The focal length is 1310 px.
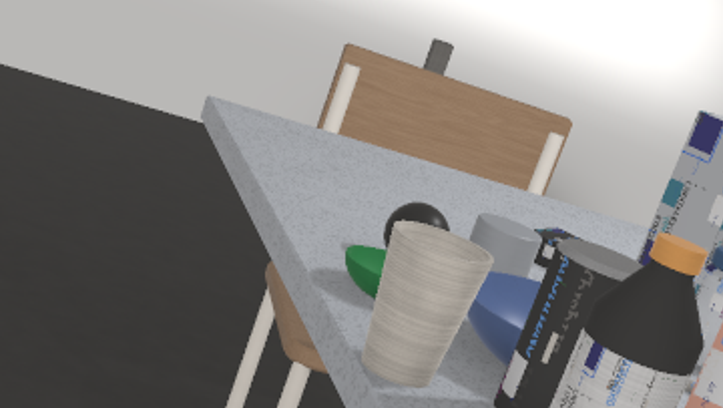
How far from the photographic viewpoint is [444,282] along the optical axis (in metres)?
0.813

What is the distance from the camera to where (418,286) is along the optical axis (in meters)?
0.816

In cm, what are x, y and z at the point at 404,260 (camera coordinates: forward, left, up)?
(81.9, -2.7, -3.5)

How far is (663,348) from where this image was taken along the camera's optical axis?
70.2cm

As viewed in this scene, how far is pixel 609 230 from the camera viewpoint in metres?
1.632

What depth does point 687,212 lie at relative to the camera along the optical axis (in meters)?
1.271

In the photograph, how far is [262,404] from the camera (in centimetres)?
284.8

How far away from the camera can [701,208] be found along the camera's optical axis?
126.2cm

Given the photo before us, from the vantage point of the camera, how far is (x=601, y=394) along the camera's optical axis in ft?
2.339

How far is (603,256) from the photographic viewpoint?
821 millimetres
